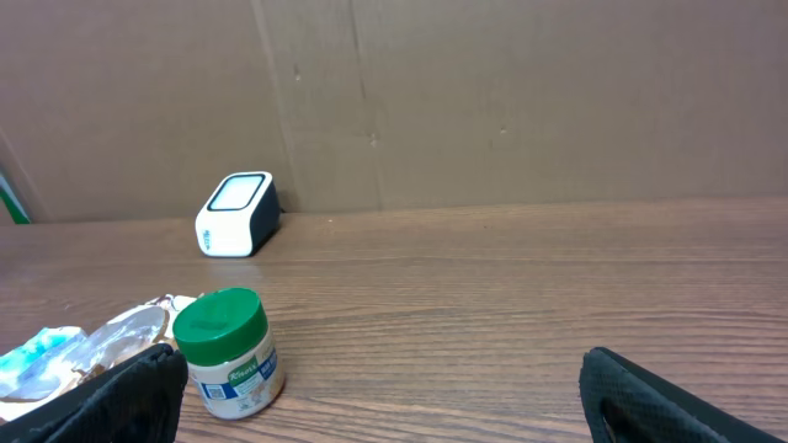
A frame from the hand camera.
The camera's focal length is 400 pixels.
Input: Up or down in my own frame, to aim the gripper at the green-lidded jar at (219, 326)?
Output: In the gripper's frame, pointing straight at the green-lidded jar at (219, 326) requires the gripper to move down.
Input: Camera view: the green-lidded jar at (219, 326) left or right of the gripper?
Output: To bring the tool in line with the green-lidded jar at (219, 326), nudge it left.
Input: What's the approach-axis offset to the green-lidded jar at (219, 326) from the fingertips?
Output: Depth-wise, along the approach, the green-lidded jar at (219, 326) lies in front of the fingers by 6.3 inches.
